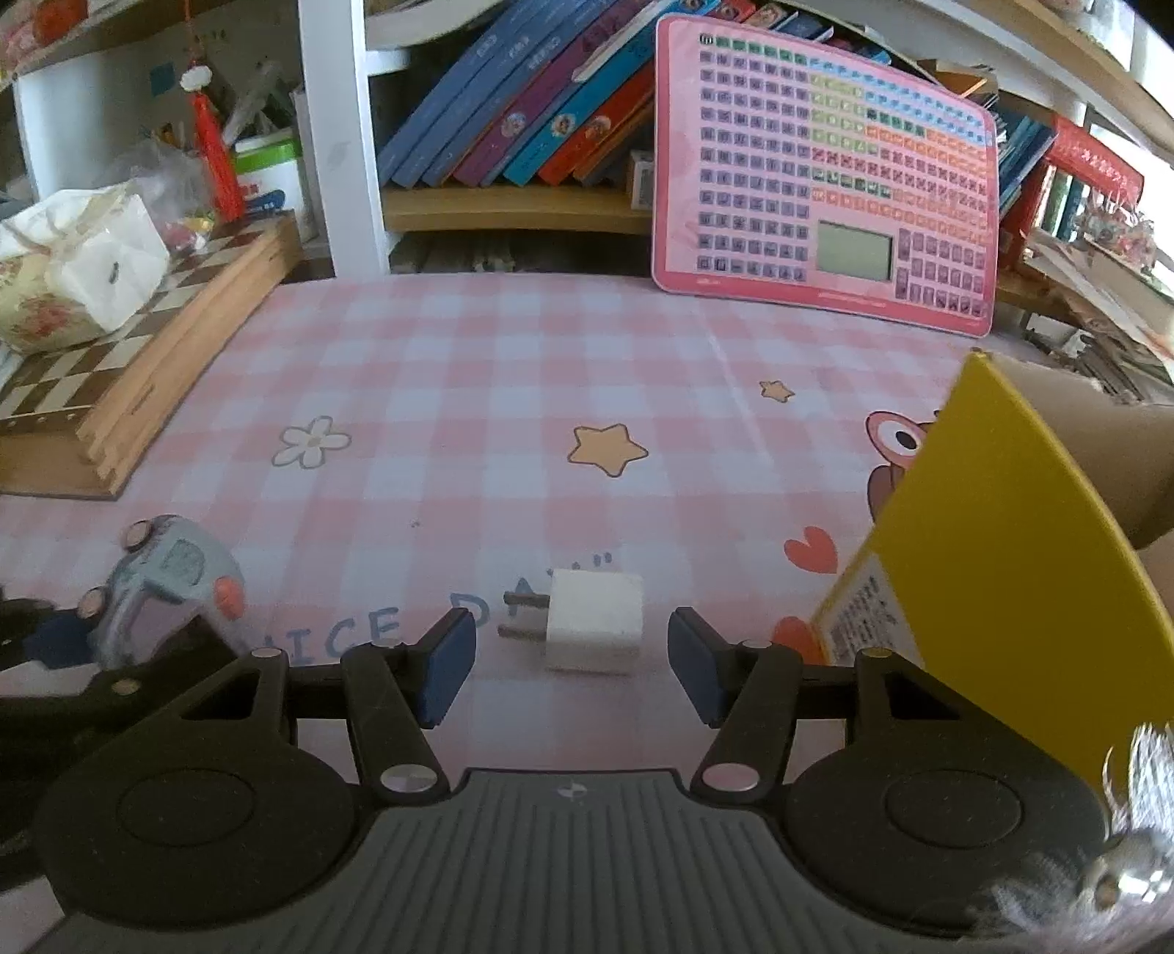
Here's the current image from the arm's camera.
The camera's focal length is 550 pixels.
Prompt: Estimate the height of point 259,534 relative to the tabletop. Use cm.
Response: 0.0

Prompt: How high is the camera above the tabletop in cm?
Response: 16.7

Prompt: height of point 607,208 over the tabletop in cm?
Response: 3.9

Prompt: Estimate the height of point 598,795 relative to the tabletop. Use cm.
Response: 10.7

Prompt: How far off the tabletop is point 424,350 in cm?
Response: 0.0

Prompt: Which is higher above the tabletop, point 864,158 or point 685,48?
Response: point 685,48

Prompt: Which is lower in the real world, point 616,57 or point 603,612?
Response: point 603,612

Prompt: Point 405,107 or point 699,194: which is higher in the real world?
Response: point 405,107

